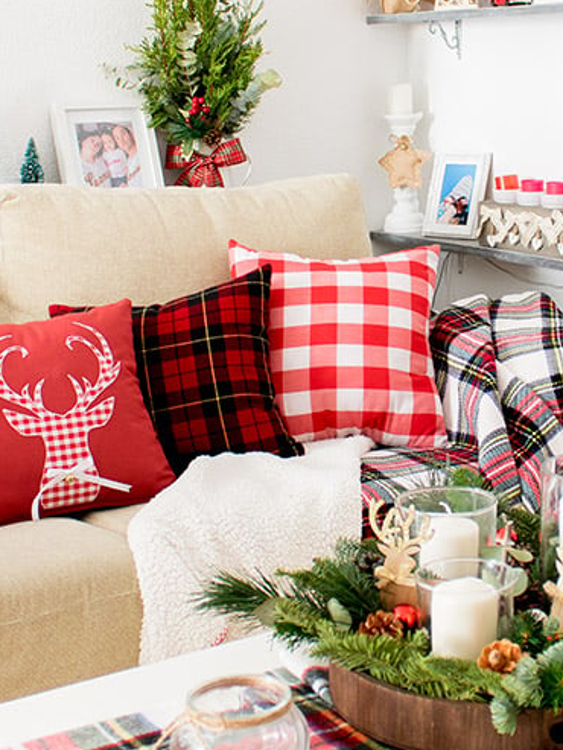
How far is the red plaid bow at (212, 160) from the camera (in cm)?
342.6
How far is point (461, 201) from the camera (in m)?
3.719
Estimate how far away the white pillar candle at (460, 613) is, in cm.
135.8
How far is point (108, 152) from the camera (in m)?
3.404
